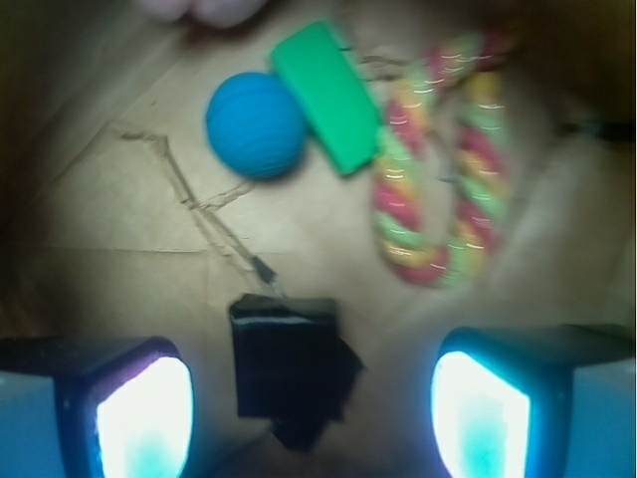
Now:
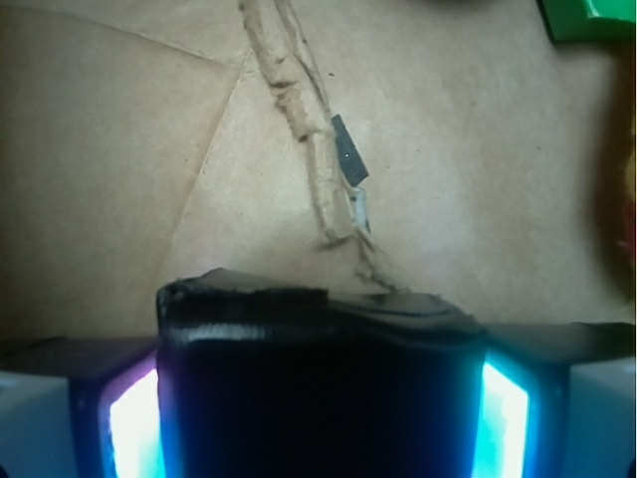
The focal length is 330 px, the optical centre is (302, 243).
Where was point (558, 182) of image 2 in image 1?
[366, 239]
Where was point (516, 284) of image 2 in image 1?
[365, 290]
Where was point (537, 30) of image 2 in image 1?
[331, 174]
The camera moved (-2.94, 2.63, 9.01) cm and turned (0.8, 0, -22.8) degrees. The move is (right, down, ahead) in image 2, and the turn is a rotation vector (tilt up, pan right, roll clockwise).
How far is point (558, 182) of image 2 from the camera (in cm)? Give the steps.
In image 1: (366, 239)
Lens distortion: too large to triangulate
Estimated depth ~ 7.1 cm
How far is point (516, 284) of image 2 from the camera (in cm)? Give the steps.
In image 1: (365, 290)
Lens distortion: too large to triangulate
Estimated depth ~ 7.2 cm
